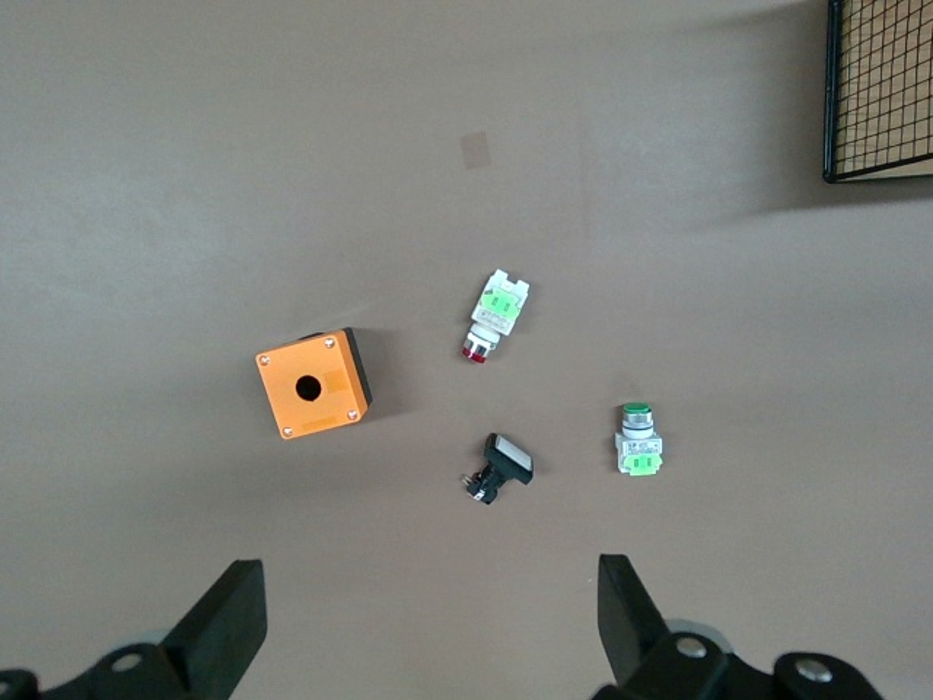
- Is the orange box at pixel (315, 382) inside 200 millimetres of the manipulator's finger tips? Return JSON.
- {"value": false}
